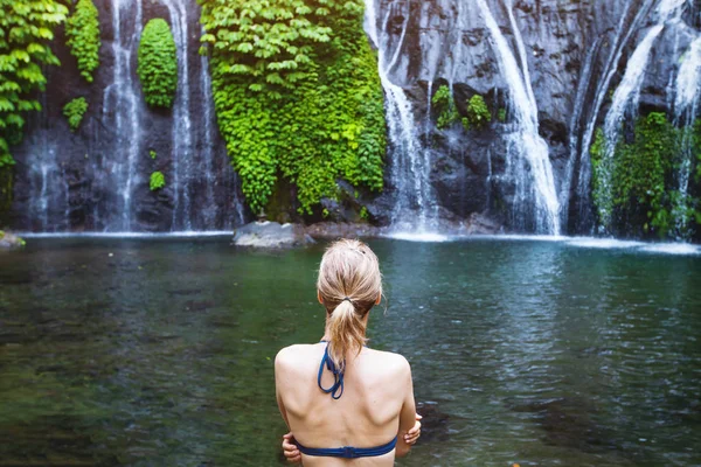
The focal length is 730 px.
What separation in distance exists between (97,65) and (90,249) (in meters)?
6.63

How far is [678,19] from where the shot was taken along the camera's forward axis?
16859mm

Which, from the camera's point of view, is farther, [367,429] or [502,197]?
[502,197]

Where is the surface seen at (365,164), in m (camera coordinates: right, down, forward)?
(0.37, -1.77, 18.48)

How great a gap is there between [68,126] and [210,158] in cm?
375

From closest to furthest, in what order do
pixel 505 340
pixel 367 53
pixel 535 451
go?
pixel 535 451 → pixel 505 340 → pixel 367 53

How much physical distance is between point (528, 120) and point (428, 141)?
2622 millimetres

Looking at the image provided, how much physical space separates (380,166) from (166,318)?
1122cm

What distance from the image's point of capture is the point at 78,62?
18.8 metres

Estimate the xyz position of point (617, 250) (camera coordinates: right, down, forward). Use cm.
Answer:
(522, 33, 1420)

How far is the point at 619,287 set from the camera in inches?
386

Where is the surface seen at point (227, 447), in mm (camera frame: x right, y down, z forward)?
(-788, 1371, 4645)

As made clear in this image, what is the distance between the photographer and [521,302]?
29.2 ft

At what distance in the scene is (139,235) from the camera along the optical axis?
1802 centimetres

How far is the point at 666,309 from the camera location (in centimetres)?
845

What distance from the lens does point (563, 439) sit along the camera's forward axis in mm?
4770

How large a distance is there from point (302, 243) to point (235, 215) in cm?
405

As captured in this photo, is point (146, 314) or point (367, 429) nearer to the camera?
point (367, 429)

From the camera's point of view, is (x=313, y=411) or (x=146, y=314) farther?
(x=146, y=314)

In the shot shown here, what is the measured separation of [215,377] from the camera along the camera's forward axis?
6.04 m

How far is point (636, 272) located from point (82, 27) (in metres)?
14.7

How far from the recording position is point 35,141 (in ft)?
61.1

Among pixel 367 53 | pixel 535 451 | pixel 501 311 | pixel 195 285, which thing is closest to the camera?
pixel 535 451
